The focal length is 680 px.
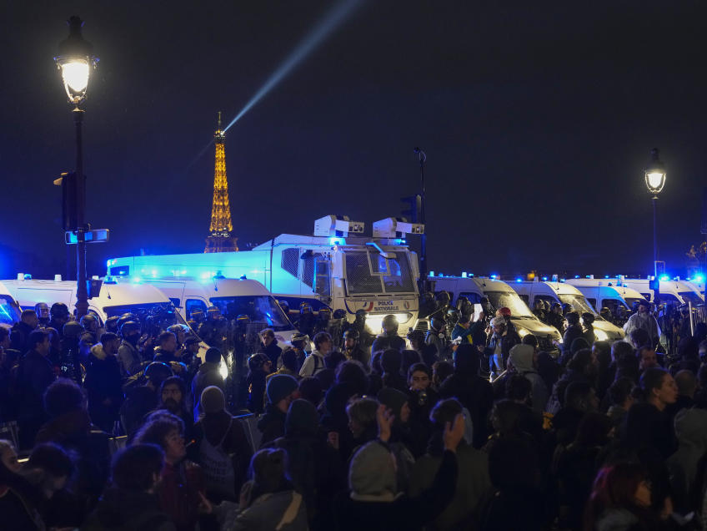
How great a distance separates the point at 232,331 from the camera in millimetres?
11391

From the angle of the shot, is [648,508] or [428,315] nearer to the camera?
[648,508]

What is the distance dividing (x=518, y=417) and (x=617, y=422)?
1.37m

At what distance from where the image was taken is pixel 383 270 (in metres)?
17.5

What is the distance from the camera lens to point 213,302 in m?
15.1

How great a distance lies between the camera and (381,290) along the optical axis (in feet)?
56.0

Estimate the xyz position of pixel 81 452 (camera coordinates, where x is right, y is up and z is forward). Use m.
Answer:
(-1.95, -1.34, 4.81)

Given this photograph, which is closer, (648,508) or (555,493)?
(648,508)

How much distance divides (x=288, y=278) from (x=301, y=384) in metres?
12.1

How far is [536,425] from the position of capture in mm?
5613

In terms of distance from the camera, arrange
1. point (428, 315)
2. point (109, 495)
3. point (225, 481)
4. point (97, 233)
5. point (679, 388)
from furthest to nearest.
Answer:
point (428, 315) → point (97, 233) → point (679, 388) → point (225, 481) → point (109, 495)

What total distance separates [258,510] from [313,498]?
0.97 m

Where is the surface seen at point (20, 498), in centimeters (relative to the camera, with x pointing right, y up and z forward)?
(-178, -125, 358)

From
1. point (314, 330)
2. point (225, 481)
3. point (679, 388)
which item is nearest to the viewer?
point (225, 481)

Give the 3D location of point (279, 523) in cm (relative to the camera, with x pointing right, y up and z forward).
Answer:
(-39, -135, 352)

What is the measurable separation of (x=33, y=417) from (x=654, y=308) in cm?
1699

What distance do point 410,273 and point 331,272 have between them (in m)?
2.49

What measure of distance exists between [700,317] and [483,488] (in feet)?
36.6

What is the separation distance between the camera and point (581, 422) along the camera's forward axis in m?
4.75

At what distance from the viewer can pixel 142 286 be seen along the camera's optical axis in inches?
570

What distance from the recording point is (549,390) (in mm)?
7910

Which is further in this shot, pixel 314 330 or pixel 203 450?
pixel 314 330

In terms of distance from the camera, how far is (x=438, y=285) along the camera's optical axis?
21.7m
